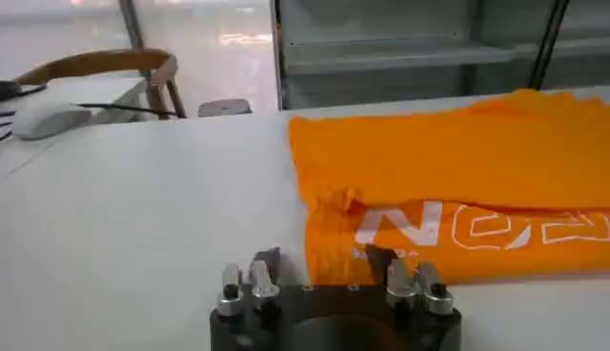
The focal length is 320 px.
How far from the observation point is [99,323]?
0.625ft

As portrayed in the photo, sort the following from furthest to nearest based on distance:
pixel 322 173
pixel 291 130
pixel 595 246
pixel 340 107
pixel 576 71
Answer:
pixel 576 71
pixel 340 107
pixel 291 130
pixel 322 173
pixel 595 246

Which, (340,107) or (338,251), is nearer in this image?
(338,251)

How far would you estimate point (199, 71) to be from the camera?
5.483 ft

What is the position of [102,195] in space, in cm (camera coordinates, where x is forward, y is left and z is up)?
(31.8, 20.7, -1.6)

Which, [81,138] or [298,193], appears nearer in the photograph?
[298,193]

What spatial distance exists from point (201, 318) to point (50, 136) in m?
0.447

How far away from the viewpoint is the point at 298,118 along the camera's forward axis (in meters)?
0.464

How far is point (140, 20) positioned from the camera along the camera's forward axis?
153.6cm

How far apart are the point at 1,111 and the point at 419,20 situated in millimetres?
1523

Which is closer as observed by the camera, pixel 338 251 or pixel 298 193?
pixel 338 251

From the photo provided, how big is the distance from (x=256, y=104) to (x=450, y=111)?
1417mm

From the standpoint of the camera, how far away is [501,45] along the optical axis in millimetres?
1310

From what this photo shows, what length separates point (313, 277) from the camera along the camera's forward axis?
0.213 metres

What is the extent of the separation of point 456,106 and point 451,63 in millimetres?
834

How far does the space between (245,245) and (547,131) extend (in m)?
0.415

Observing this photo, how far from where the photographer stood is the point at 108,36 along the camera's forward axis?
5.137 ft

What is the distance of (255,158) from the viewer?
14.73 inches

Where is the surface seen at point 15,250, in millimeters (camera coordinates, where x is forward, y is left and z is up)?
(251, 233, -57)

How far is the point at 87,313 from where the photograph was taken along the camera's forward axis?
0.197 m

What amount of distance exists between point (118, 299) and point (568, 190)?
0.385 m

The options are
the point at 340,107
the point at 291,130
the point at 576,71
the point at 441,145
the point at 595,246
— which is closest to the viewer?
the point at 595,246

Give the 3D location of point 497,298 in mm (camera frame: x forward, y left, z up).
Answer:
(194, -119, -74)
